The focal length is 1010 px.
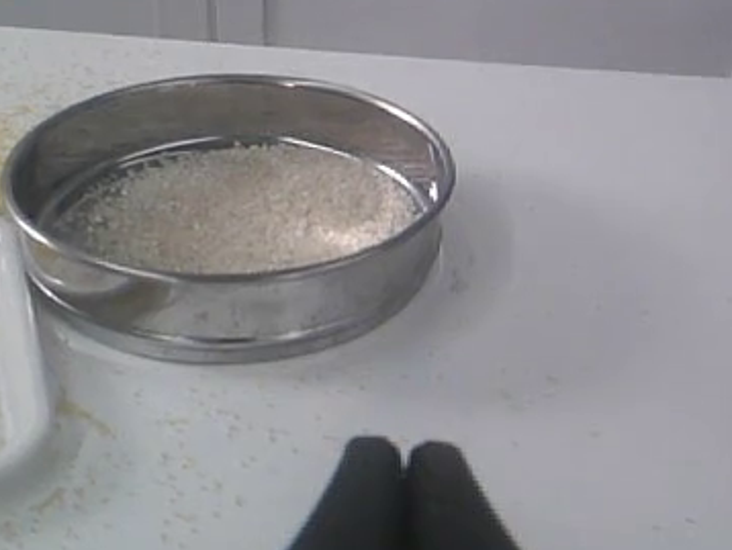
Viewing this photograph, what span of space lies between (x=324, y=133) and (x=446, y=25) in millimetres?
573

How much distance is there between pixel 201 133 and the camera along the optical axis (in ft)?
1.87

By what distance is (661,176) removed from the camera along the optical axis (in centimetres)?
57.7

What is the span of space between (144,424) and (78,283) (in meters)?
0.07

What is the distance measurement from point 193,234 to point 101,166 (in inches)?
3.15

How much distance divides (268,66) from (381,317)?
307 millimetres

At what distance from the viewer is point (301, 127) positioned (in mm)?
572

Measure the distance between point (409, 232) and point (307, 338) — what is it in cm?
6.3

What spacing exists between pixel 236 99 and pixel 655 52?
2.263ft

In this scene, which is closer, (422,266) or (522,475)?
(522,475)

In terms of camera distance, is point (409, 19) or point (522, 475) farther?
point (409, 19)

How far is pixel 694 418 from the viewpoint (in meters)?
0.41

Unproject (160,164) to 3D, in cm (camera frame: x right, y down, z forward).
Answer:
(-11.2, -6.0, 55.3)

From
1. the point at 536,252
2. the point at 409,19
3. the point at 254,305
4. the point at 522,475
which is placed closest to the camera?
the point at 522,475

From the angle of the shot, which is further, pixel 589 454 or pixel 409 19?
pixel 409 19

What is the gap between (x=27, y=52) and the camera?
2.294ft

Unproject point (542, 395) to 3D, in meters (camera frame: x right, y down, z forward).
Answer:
(0.073, 0.050, 0.417)

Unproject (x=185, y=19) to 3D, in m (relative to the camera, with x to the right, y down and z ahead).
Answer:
(-0.195, -0.276, 1.092)

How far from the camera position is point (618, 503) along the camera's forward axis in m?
0.37

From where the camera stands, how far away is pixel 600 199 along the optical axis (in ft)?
1.81

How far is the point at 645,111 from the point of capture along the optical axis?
0.65 meters

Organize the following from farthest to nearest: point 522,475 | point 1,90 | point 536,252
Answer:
1. point 1,90
2. point 536,252
3. point 522,475

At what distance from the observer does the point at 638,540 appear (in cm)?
35.4
